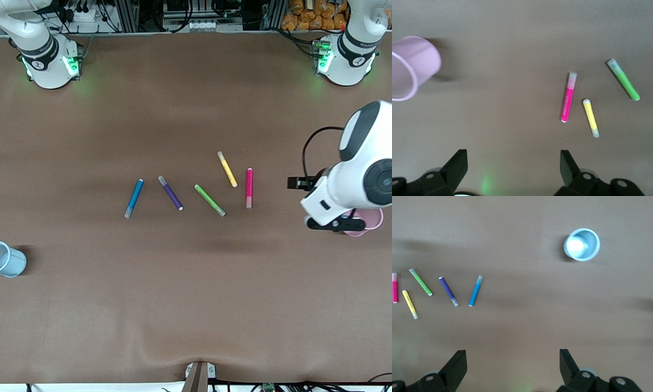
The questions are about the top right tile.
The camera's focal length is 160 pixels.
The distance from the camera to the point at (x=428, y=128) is 418 mm.
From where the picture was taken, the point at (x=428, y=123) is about 411 mm away.
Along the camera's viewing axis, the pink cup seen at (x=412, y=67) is 236 mm out.
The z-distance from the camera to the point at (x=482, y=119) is 405 mm.
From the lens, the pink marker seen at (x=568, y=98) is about 366 mm away.
